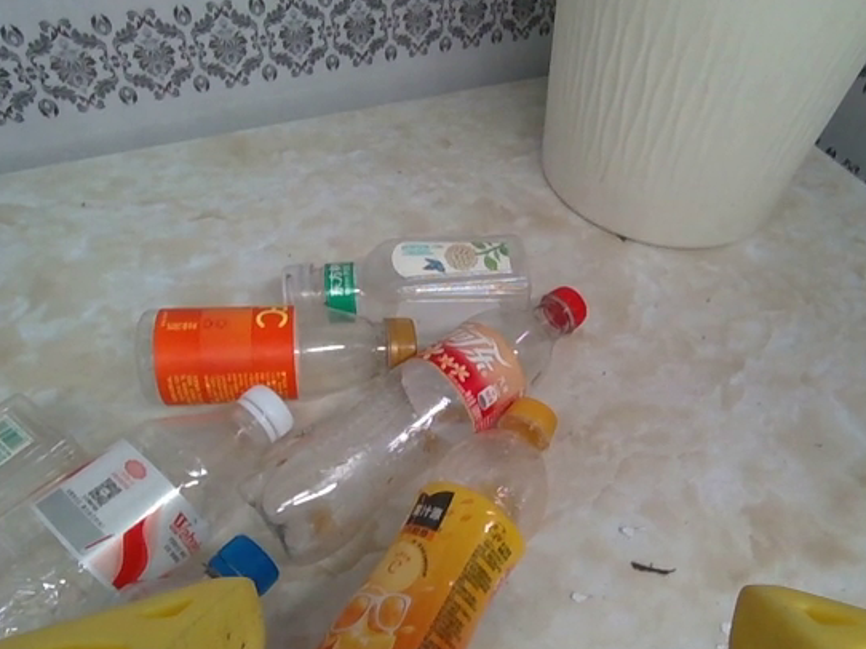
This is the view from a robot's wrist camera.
I need the orange-label bottle located at (232, 350) at the bin located at (695, 107). Do I move it left or right in the picture? Format: JSON
Answer: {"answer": "right"}
Is the orange juice bottle located at (411, 611) supposed to come closer to the camera or go farther from the camera to get to the bin located at (695, 107)? Format: JSON
Answer: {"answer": "farther"}
If the robot picked up the bin located at (695, 107), which horizontal direction would it need to carry it to reach the red-capped bottle located at (472, 371)? Format: JSON
Answer: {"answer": "left"}
Is the orange juice bottle located at (411, 611) to the left of the robot's fingers? Format: JSON
Answer: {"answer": true}
